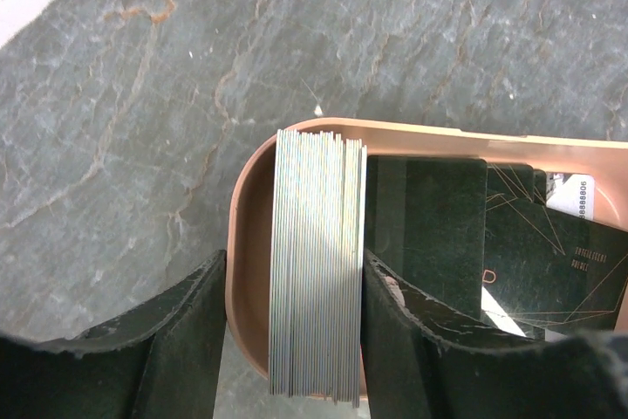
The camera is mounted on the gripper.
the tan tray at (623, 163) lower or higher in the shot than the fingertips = Higher.
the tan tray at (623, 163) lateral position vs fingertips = Right 14.4 cm.
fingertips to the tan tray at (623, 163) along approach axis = 3.7 cm.
